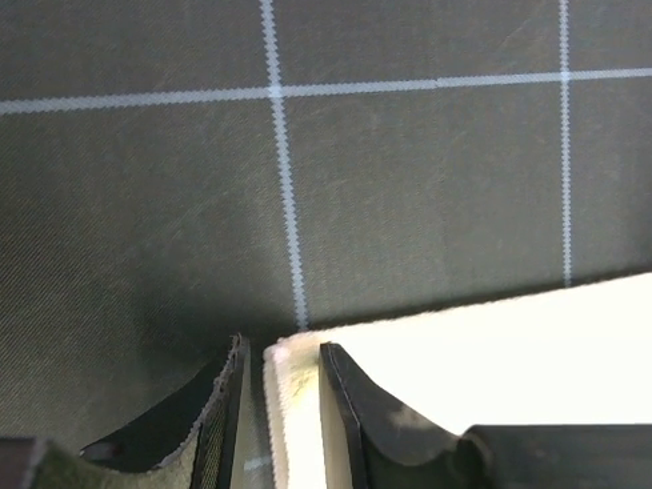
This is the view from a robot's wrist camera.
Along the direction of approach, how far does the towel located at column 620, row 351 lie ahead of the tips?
~0.028 m
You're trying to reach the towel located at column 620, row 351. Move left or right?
right
